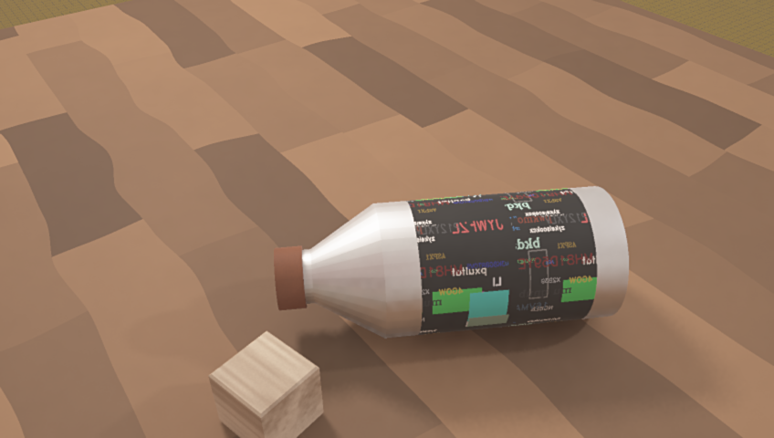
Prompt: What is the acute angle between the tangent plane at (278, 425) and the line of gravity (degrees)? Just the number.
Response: 0

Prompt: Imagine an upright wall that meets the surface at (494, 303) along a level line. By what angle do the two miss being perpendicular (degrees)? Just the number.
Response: 84

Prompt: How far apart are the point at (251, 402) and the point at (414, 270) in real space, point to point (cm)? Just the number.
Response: 8.8

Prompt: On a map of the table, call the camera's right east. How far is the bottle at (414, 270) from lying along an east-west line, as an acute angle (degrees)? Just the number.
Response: 7

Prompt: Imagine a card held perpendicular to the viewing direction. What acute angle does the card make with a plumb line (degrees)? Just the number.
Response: 38

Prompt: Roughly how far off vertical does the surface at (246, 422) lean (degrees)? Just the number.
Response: 0

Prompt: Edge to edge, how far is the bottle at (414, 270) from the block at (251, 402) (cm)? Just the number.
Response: 1.7

